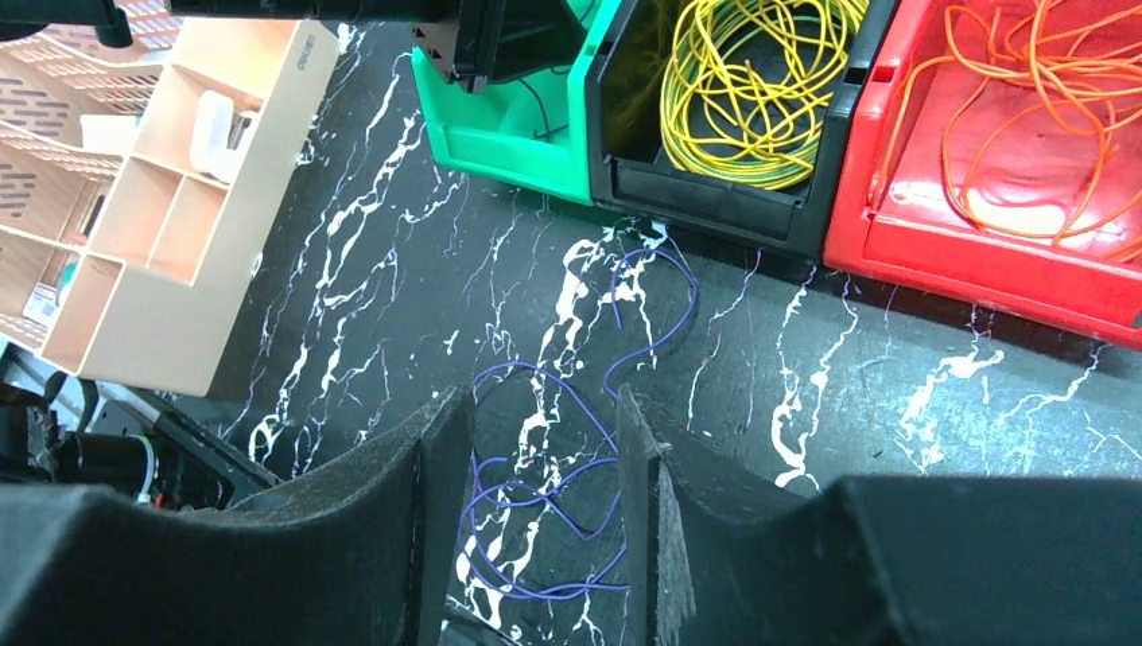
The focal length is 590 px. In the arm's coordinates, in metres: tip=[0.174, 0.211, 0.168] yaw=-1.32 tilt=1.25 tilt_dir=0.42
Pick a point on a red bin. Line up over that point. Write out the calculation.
Red bin: at (943, 257)
Where the gripper would land: (702, 460)
Gap right in the picture ~ 0.110 m
Gap up in the picture ~ 0.064 m
Picture right, in the arm's axes = (cos(yaw), sin(yaw)) = (cos(-1.32), sin(-1.32)) = (0.248, -0.969)
Picture up, in the arm's axes = (-sin(yaw), cos(yaw)) = (0.969, 0.248)
Move = gap right * picture right + gap up * picture up = 0.110 * (0.248, -0.969) + 0.064 * (0.969, 0.248) = (0.089, -0.091) m
Goal = tip + move = (0.174, 0.211) + (0.089, -0.091) = (0.263, 0.120) m
Length of the move = sqrt(0.089**2 + (-0.091)**2) = 0.127 m
Already lined up (within 0.02 m)? 0.127 >= 0.02, so no
